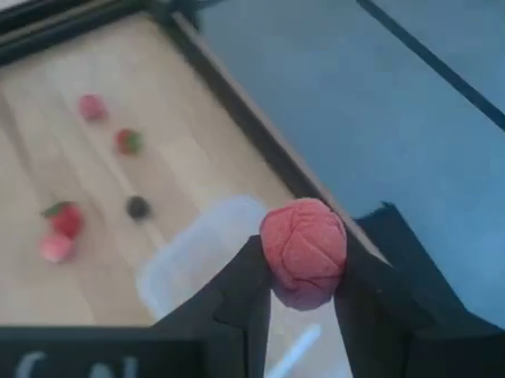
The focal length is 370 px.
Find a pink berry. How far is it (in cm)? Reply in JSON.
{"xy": [55, 246], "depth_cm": 36.2}
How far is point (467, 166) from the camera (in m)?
1.36
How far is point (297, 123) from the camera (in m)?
1.40
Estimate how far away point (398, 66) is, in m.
1.57
